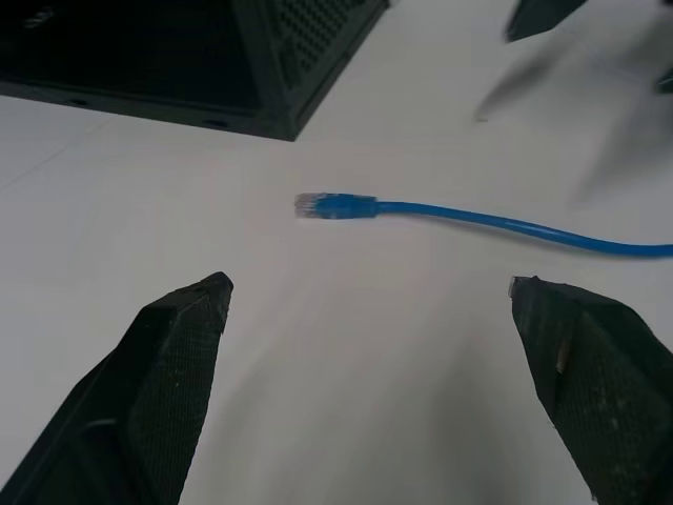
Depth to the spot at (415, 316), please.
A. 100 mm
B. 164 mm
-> B.
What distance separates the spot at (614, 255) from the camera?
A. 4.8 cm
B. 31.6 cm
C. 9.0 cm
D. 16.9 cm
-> D.
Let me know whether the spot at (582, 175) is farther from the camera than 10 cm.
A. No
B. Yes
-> B.
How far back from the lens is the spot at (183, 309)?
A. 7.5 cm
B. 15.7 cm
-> A.
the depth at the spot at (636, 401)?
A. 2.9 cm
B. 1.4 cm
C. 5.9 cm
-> C.
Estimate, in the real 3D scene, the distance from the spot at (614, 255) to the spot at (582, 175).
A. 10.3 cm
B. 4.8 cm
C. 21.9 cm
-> B.
